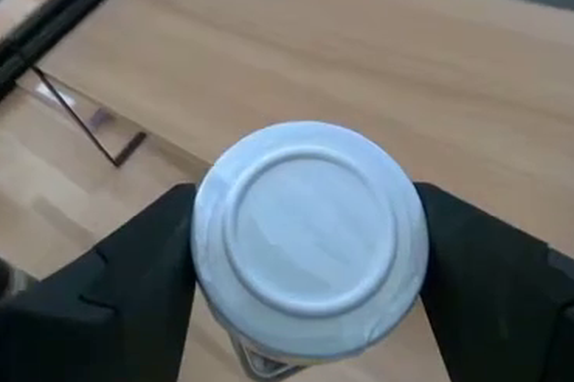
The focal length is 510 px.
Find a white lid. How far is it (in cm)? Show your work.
Location: (311, 238)
Edges: (310, 121), (310, 357)
Apparent size = 357 - 121 = 236 px
Real size ≈ 4.4 cm
Distance from the camera = focal length * real size / apparent size = 510 * 4.4 / 236 = 9.5 cm
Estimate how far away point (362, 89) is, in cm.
31.0
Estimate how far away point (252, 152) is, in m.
0.101
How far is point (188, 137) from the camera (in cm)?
32.1
